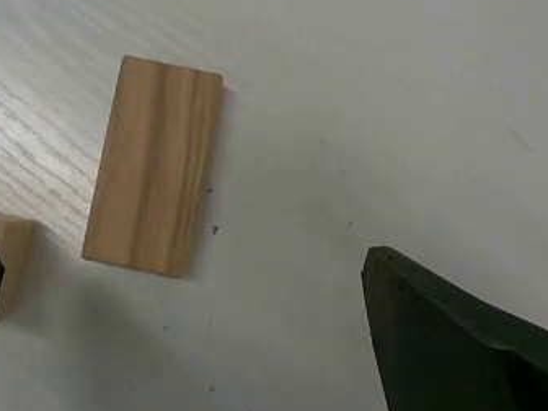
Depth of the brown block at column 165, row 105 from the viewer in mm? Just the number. 179
